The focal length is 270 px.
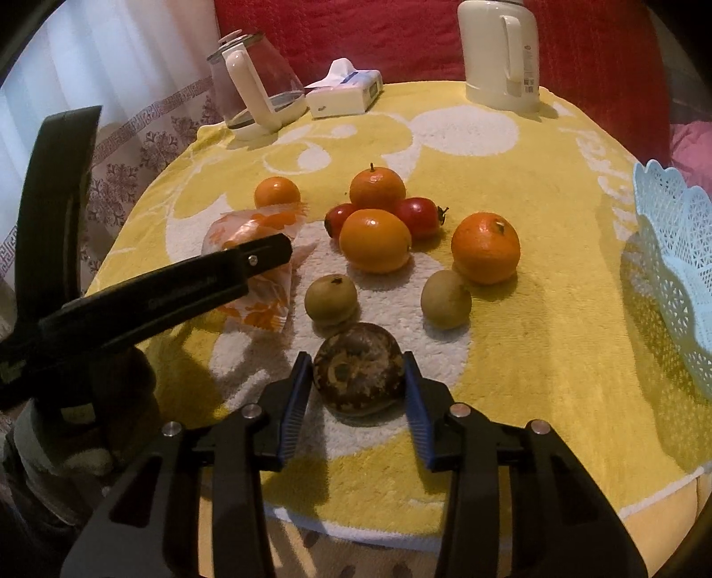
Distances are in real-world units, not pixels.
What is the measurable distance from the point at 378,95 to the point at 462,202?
0.350 m

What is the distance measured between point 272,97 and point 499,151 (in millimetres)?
355

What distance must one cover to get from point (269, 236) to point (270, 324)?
0.165 ft

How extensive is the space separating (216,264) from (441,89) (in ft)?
1.588

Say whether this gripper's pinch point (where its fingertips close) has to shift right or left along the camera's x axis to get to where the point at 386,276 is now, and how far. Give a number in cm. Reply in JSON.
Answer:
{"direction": "right", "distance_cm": 1.9}

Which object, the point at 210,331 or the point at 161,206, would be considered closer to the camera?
the point at 210,331

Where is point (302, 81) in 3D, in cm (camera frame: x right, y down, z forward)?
(-17.8, -74.1, 74.5)

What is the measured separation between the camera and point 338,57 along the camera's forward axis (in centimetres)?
66.2

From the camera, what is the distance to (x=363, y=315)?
0.154 meters

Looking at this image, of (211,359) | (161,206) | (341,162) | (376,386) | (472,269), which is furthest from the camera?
(161,206)

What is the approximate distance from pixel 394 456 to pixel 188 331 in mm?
165

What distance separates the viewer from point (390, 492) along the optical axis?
3.65 inches

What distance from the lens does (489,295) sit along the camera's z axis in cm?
14.1

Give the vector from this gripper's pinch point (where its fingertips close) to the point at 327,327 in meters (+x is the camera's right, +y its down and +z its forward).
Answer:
(-0.016, -0.016, 0.026)

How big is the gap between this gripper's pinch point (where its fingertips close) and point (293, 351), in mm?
41

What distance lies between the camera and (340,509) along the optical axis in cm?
9.1

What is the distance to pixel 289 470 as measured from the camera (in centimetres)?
10.7

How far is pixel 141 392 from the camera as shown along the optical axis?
0.309ft

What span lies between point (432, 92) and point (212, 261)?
0.467 m

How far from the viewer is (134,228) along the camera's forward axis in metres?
0.322

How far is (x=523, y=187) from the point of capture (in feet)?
0.612

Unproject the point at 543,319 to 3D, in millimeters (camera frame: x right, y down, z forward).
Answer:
(104, 15, 123)

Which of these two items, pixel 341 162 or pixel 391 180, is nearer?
pixel 391 180

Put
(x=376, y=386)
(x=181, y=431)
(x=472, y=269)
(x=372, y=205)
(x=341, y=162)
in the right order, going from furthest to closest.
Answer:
(x=341, y=162) > (x=372, y=205) > (x=472, y=269) > (x=376, y=386) > (x=181, y=431)

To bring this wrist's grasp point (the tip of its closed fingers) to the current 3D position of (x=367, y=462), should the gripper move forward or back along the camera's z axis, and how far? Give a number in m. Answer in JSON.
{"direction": "back", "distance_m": 0.026}

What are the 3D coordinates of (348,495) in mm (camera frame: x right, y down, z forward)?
(-2, 89, 95)

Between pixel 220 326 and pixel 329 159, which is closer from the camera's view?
pixel 220 326
